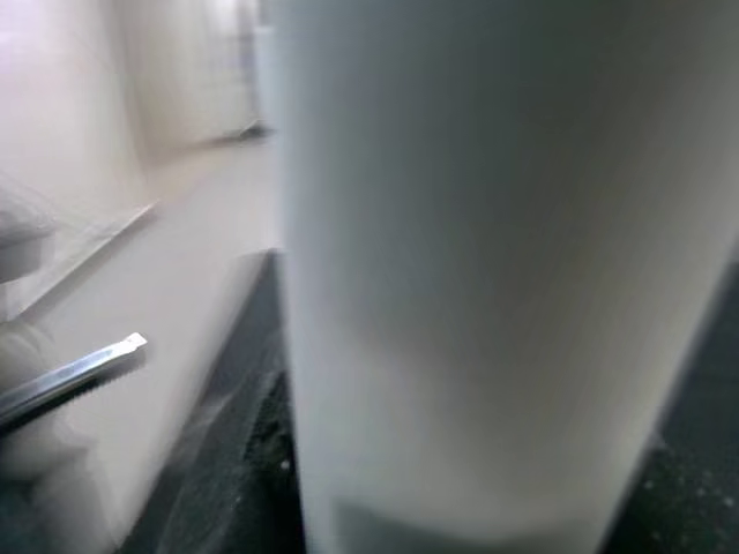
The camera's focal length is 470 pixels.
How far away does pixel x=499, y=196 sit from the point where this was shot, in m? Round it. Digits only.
0.04

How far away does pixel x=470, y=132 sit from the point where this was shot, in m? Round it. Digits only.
0.04

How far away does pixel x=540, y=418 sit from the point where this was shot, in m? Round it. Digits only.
0.05

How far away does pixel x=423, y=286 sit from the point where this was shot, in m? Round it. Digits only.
0.05

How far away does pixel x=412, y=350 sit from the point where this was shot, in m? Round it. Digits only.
0.05

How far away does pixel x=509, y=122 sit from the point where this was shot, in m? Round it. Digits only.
0.04

